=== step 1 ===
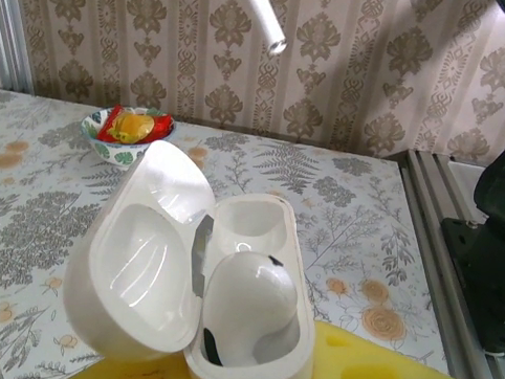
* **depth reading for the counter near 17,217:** 17.2 inches.
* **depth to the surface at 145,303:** 2.4 inches.
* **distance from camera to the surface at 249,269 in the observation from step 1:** 2.5 inches.
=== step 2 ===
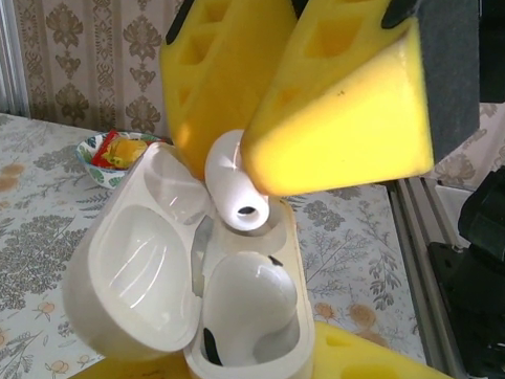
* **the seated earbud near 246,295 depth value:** 2.4 inches.
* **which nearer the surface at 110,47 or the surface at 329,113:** The surface at 329,113.
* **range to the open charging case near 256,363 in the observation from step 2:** 2.4 inches.
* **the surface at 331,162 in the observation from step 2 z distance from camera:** 3.2 inches.
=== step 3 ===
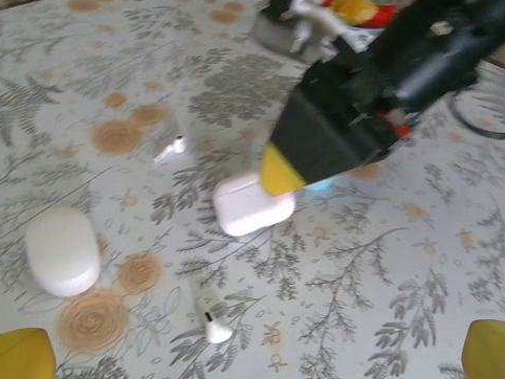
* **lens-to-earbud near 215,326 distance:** 9.4 inches.
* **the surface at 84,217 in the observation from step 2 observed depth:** 19.6 inches.
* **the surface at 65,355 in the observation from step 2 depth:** 13.1 inches.
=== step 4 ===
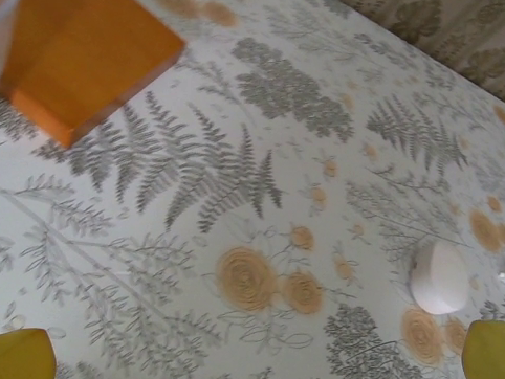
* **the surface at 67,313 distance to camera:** 7.4 inches.
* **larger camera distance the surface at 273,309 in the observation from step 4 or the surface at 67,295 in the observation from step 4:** The surface at 273,309 in the observation from step 4.
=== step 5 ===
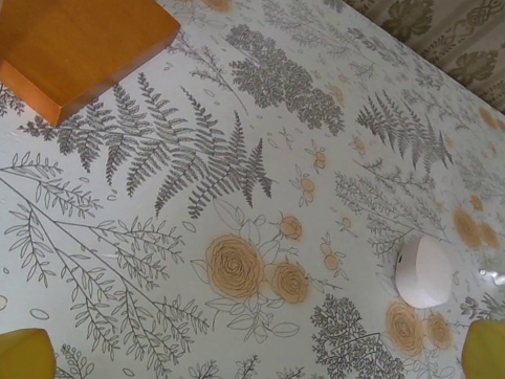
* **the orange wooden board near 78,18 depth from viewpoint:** 9.5 inches.
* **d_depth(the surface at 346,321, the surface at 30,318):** 3.9 inches.
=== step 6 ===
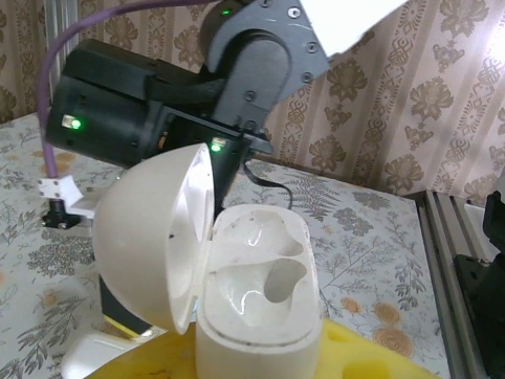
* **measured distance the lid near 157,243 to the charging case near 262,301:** 0.8 inches.
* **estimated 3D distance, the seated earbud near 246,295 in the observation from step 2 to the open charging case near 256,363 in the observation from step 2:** 0.4 inches.
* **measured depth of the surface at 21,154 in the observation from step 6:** 23.9 inches.
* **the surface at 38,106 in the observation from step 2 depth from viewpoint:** 30.9 inches.
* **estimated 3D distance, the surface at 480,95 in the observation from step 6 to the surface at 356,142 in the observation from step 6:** 8.1 inches.
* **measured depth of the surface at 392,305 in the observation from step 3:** 11.2 inches.
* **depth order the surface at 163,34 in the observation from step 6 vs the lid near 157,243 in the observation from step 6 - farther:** The surface at 163,34 in the observation from step 6.
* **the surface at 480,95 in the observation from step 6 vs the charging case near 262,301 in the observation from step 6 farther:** The surface at 480,95 in the observation from step 6.
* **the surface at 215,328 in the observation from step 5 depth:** 8.6 inches.
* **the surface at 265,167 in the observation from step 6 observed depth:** 27.9 inches.
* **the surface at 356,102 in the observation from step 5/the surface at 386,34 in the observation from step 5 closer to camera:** The surface at 356,102 in the observation from step 5.
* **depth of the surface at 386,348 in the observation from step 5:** 11.1 inches.
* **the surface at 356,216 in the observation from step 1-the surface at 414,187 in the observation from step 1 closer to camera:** The surface at 356,216 in the observation from step 1.
